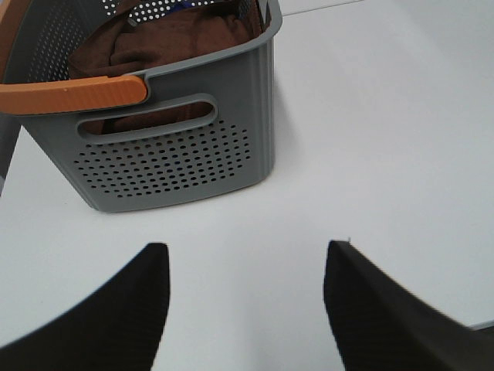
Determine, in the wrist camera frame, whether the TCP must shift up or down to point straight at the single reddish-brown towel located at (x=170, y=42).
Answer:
up
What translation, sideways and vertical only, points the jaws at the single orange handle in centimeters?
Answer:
13.1 left, then 2.0 up
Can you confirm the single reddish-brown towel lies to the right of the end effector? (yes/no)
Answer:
No
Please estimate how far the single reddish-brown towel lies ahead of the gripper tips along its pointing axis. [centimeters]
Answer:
36.1
